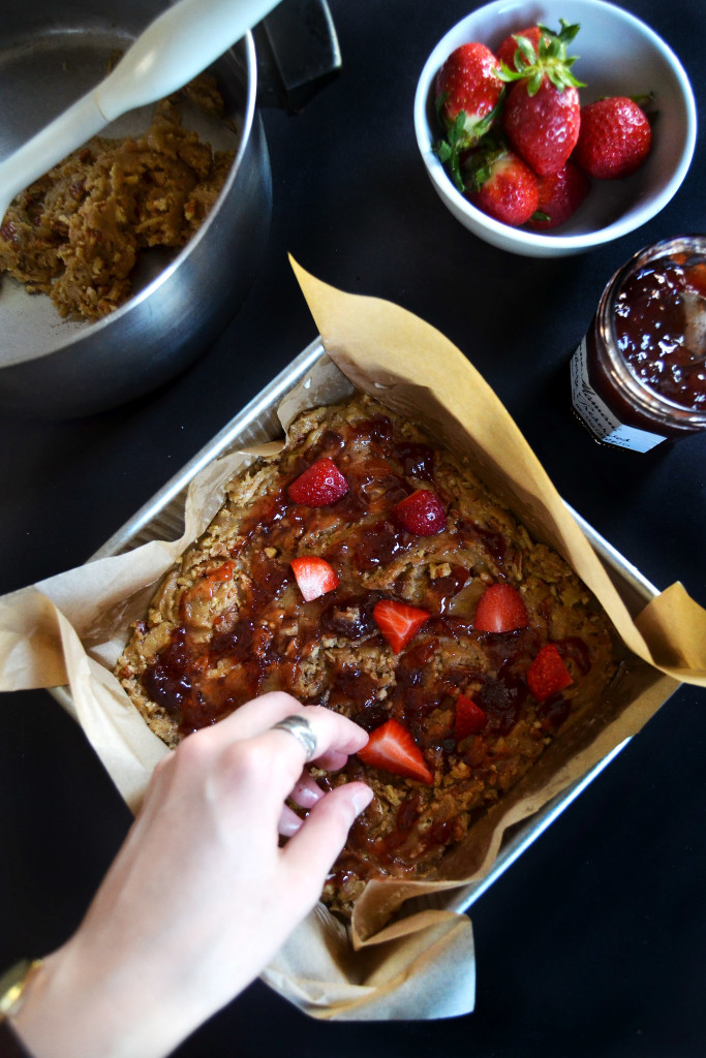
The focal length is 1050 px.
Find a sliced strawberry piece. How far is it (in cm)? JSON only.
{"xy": [396, 752], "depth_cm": 45.5}
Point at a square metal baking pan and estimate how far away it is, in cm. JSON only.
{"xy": [268, 429], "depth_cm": 47.1}
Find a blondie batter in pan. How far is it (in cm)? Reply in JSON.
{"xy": [379, 629], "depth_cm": 46.8}
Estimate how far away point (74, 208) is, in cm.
48.4
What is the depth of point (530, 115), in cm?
43.3
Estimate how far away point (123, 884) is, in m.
0.352
